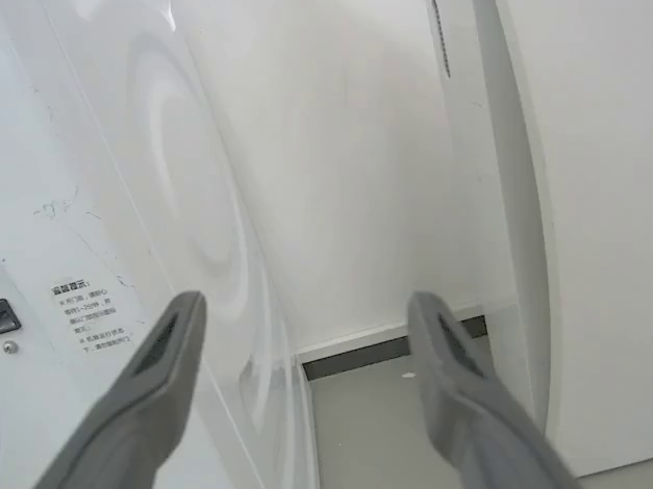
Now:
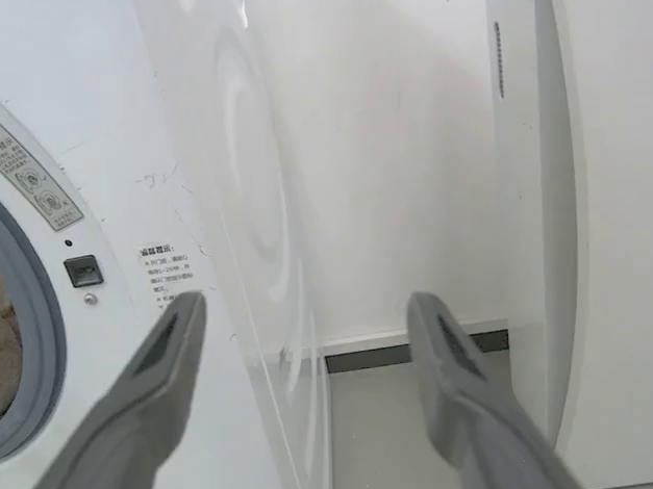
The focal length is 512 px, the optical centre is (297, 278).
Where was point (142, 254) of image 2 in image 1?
[54, 293]
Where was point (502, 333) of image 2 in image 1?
[479, 320]
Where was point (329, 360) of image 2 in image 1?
[307, 367]
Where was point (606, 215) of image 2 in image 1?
[568, 191]
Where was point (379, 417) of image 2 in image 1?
[364, 421]
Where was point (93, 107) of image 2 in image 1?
out of view
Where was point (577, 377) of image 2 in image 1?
[558, 361]
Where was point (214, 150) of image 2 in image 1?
[131, 166]
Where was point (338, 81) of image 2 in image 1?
[281, 78]
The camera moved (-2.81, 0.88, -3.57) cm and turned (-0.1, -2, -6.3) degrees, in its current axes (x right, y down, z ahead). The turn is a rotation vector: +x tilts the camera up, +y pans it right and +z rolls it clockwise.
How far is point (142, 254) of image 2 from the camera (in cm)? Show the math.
Same point in image 1: (54, 293)
Lens distortion: small
With the camera's turn undone = (54, 293) rotated by (0.1, 2, 6.3) degrees = (75, 267)
Parallax in x = 75 - 142 = -67 px
Pixels from centre = 75 - 297 = -222 px
Depth = (focal length · move right - pixels from centre · move ahead) / parallax = (512 · (-2.81) - (-222) · (-3.57)) / (-67) = (-1438.72 - 792.54) / (-67) = -2231.26 / (-67) = 33.3 cm
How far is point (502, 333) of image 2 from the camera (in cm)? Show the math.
Same point in image 1: (479, 320)
Lens distortion: small
With the camera's turn undone = (479, 320) rotated by (0.1, 2, 6.3) degrees = (494, 341)
Parallax in x = 494 - 502 = -8 px, too small to triangulate
Depth ≈ 92.6 cm
